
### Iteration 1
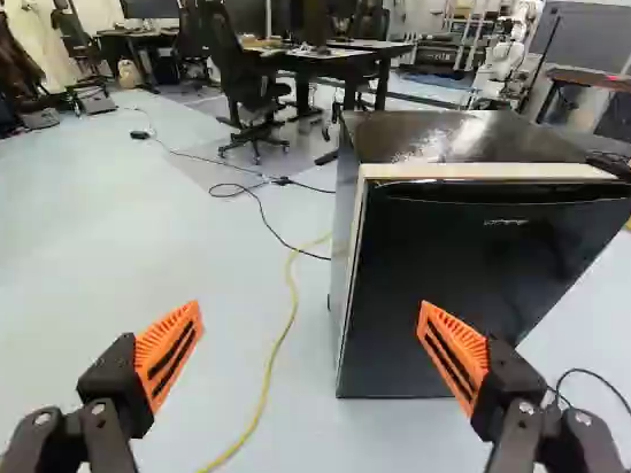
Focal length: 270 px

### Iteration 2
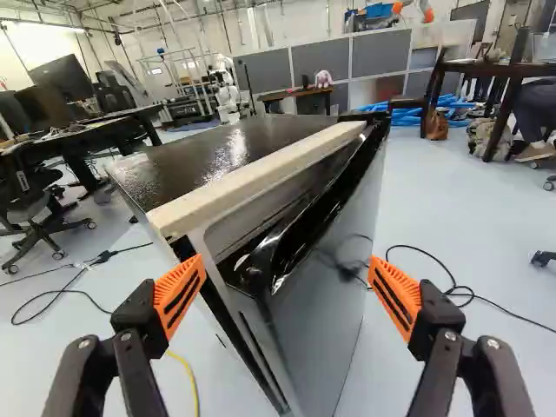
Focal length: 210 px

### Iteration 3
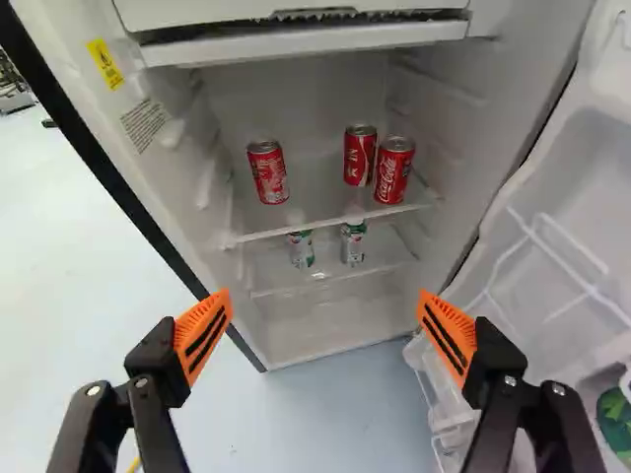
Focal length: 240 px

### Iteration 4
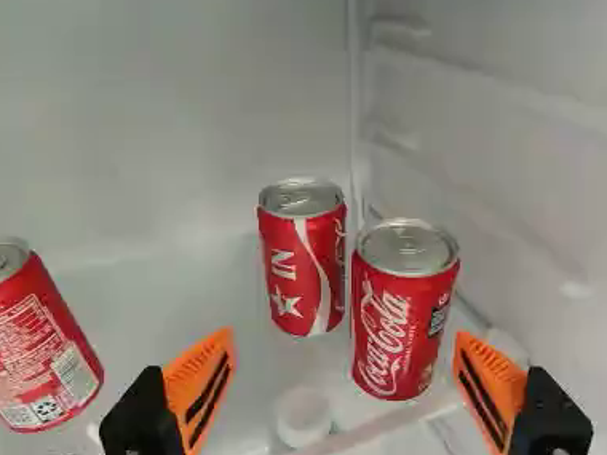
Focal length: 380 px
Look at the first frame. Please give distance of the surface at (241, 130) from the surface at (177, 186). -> Around 124.5 centimeters
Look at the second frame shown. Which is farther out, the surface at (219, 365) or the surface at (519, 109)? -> The surface at (519, 109)
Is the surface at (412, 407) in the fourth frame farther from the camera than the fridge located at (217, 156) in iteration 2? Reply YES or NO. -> NO
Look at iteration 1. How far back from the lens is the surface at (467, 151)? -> Around 53.6 centimeters
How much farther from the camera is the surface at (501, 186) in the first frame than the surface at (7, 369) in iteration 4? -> 23.9 centimeters
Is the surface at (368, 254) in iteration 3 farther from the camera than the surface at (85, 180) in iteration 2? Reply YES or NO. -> NO
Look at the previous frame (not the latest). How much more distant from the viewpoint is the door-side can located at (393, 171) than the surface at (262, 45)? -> Around 15.5 centimeters
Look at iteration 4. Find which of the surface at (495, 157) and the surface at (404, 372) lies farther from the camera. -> The surface at (495, 157)
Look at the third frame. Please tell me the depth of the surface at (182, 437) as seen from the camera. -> Around 50.9 centimeters
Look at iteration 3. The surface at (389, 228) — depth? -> Around 63.4 centimeters
